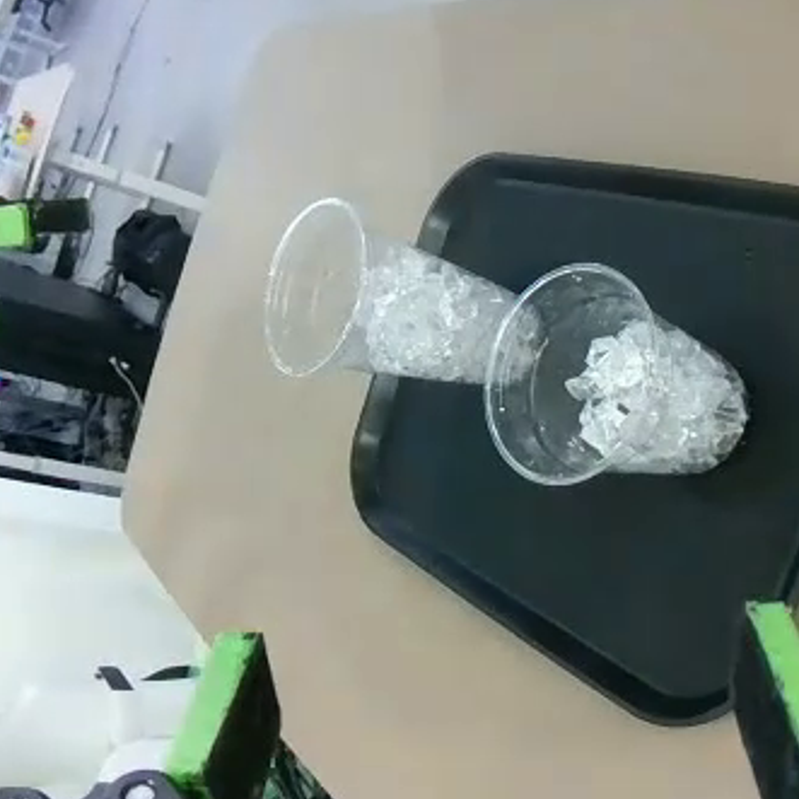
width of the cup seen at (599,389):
4.2 inches
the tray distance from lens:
17.0 inches
